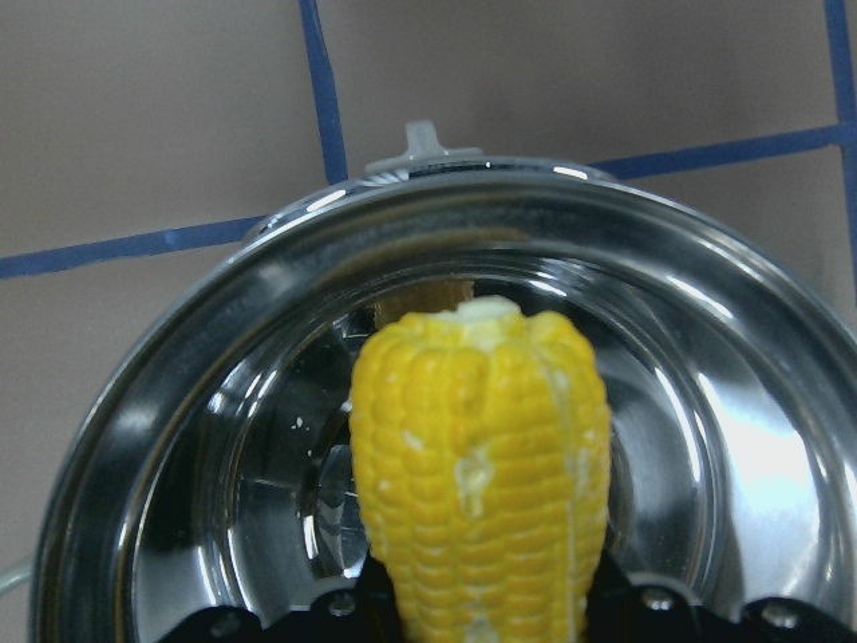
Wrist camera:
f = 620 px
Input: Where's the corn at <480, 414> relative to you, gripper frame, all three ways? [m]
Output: left 0.004 m / up 0.049 m / back 0.053 m
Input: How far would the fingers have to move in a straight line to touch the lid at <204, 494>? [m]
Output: 0.105 m
